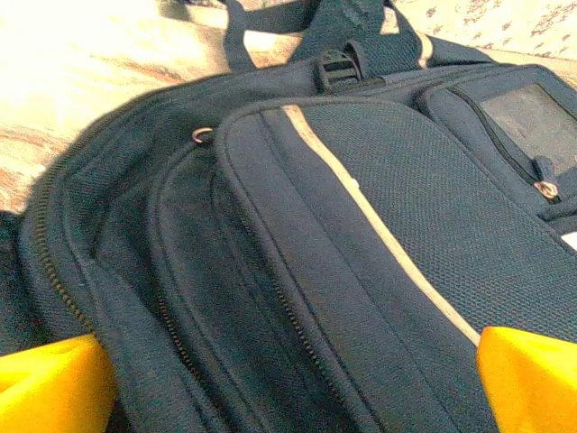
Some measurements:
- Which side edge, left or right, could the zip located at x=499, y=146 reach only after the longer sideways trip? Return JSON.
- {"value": "left"}
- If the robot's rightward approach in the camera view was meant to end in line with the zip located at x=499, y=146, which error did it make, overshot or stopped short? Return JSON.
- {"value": "stopped short"}
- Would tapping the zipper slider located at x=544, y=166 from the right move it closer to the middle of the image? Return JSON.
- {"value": "yes"}
